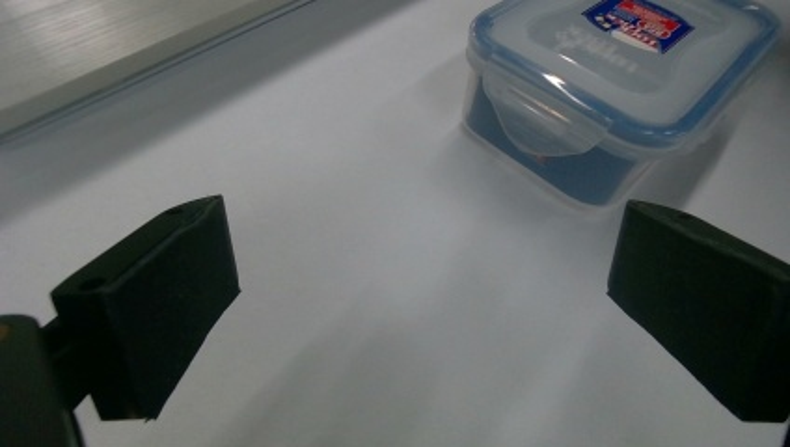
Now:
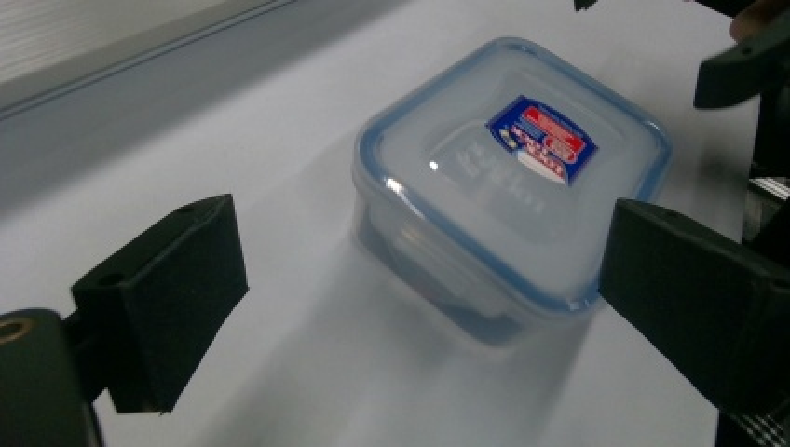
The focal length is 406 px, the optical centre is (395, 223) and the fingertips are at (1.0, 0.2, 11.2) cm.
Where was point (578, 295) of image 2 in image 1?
[673, 127]
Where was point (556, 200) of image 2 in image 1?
[649, 63]
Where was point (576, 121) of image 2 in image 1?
[671, 9]
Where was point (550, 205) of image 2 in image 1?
[643, 66]
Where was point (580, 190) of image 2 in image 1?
[674, 57]
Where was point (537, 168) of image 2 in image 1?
[631, 41]
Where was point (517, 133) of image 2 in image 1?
[611, 18]
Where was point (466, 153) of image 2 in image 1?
[564, 32]
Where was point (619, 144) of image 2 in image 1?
[717, 25]
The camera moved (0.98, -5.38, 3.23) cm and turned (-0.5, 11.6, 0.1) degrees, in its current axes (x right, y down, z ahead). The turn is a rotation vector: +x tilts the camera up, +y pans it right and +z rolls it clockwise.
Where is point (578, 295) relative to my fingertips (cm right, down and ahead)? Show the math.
Match in image 1: (673, 127)
Lens distortion: small
Corrected for the turn = (673, 127) rotated by (0.5, -11.6, -0.1) degrees = (566, 133)
Parallax in y = 133 - 295 = -162 px
Pixels from centre = 133 - 223 = -90 px
Depth = (focal length · move down - pixels from centre · move ahead) / parallax = (406 · (-5.38) - (-90) · 3.23) / (-162) = (-2184.28 - (-290.7)) / (-162) = -1893.58 / (-162) = 11.7 cm
Right of the camera = (x - centre x) · depth / focal length = (578 - 395) · 11.7 / 406 = 5.3 cm
Down from the camera = (y - centre y) · depth / focal length = (295 - 223) · 11.7 / 406 = 2.1 cm
From the fingertips = (right, down, depth) - fingertips = (5.3, 2.1, 11.7) - (1.0, 0.2, 11.2) = (4.3, 1.9, 0.5) cm
Would the fingertips close on that exact spot? no
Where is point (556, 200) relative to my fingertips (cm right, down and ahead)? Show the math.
Match in image 1: (649, 63)
Lens distortion: small
Corrected for the turn = (649, 63) rotated by (0.5, -11.6, -0.1) degrees = (547, 74)
Parallax in y = 74 - 200 = -126 px
Pixels from centre = 74 - 223 = -149 px
Depth = (focal length · move down - pixels from centre · move ahead) / parallax = (406 · (-5.38) - (-149) · 3.23) / (-126) = (-2184.28 - (-481.27)) / (-126) = -1703.01 / (-126) = 13.5 cm
Right of the camera = (x - centre x) · depth / focal length = (556 - 395) · 13.5 / 406 = 5.4 cm
Down from the camera = (y - centre y) · depth / focal length = (200 - 223) · 13.5 / 406 = -0.8 cm
From the fingertips = (right, down, depth) - fingertips = (5.4, -0.8, 13.5) - (1.0, 0.2, 11.2) = (4.4, -1.0, 2.3) cm
Would the fingertips close on that exact spot? no
